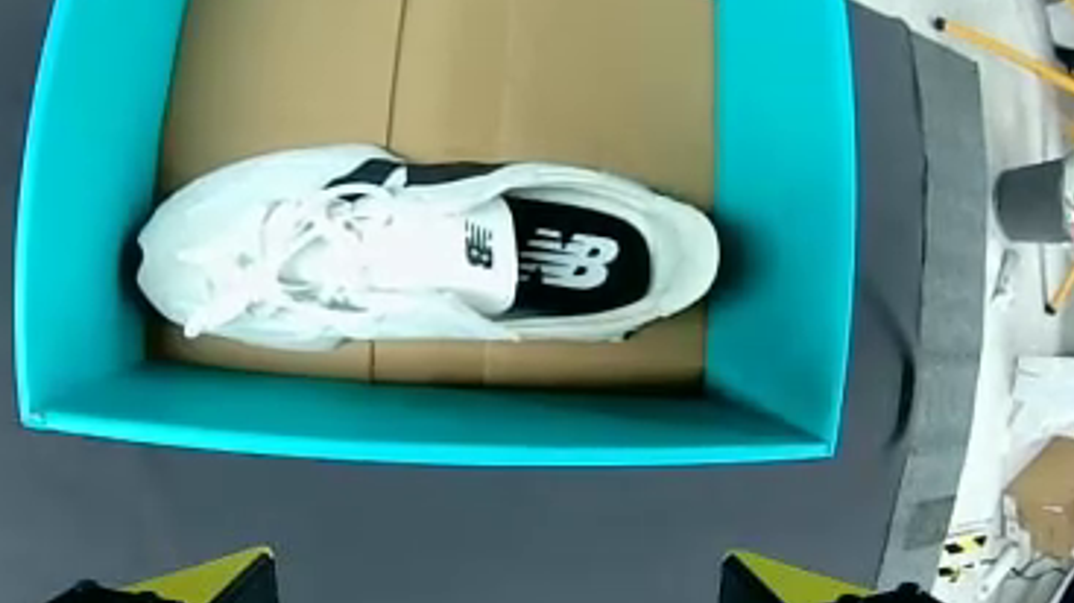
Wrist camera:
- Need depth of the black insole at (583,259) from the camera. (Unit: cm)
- around 31.8 centimeters
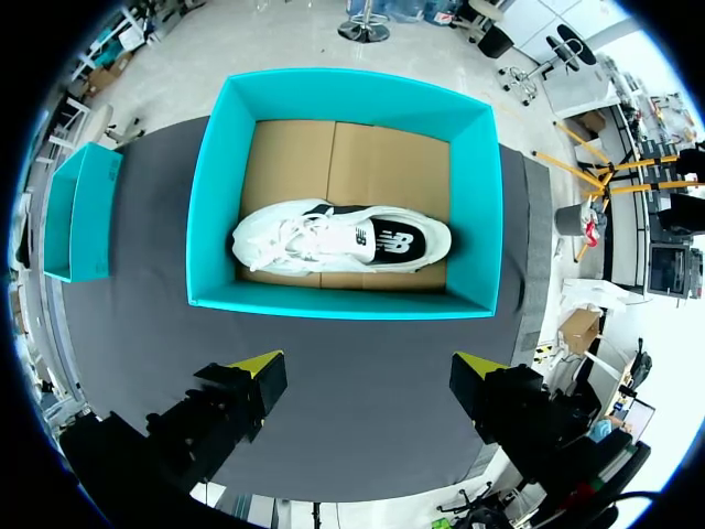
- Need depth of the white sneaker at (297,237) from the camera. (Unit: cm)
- around 26.5 centimeters
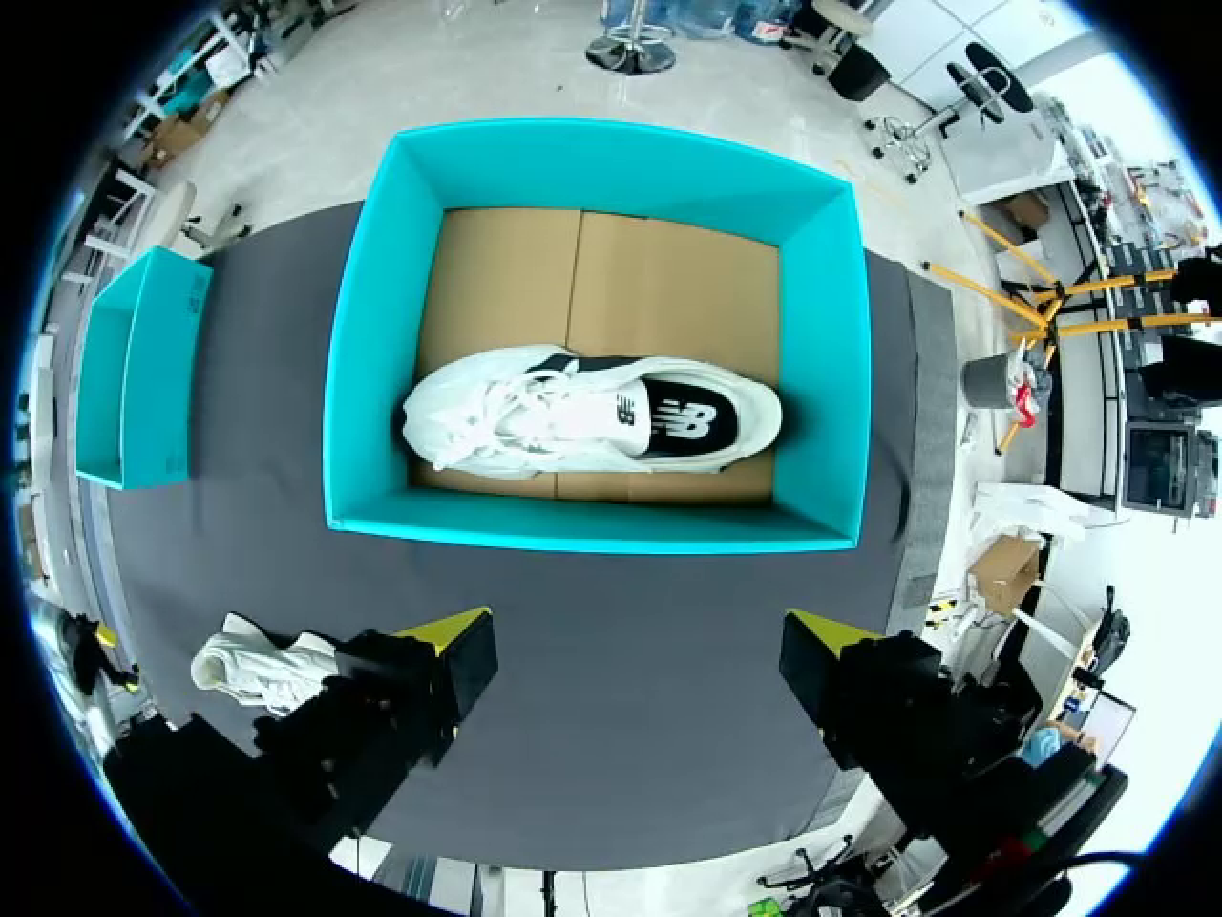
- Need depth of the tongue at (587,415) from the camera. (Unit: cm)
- around 26.5 centimeters
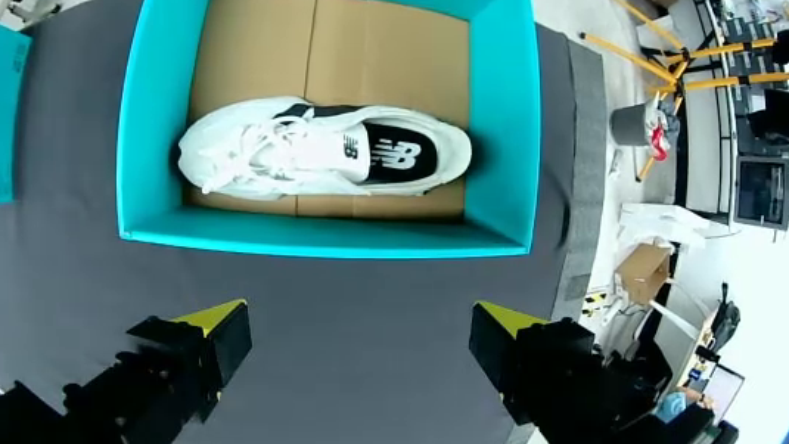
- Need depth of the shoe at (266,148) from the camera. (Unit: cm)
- around 26.5 centimeters
